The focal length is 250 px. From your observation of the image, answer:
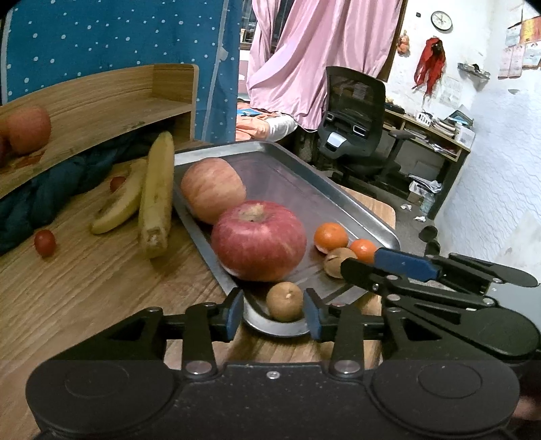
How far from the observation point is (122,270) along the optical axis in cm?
18.7

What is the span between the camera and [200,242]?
211 mm

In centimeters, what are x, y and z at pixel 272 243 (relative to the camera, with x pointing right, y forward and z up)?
(0.0, 16.6, -0.6)

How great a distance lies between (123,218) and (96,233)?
3.4 centimetres

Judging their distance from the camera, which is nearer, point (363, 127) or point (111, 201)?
point (111, 201)

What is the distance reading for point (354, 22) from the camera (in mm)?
1529

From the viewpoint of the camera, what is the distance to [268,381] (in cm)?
5.5

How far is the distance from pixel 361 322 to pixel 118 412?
0.084m

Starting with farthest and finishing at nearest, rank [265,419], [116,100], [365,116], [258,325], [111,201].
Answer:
[365,116] → [116,100] → [111,201] → [258,325] → [265,419]

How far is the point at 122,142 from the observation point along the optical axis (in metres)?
0.306

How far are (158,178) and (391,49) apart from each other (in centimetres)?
241.2

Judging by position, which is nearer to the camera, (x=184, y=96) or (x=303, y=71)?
(x=184, y=96)

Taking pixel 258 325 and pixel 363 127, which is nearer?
pixel 258 325

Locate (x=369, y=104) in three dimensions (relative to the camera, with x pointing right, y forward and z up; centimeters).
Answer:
(51.7, 116.5, 69.5)

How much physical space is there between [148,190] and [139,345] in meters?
0.183

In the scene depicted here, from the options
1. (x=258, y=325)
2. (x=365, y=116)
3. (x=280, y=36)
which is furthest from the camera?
(x=280, y=36)

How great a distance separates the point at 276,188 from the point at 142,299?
0.710 ft

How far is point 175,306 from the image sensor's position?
0.571 feet

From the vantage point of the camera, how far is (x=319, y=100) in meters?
1.914

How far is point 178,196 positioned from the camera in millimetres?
259

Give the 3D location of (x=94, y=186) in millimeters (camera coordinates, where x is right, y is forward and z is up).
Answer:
(-233, 266, 62)

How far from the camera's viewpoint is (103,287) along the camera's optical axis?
0.169 meters

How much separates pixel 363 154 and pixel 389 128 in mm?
737
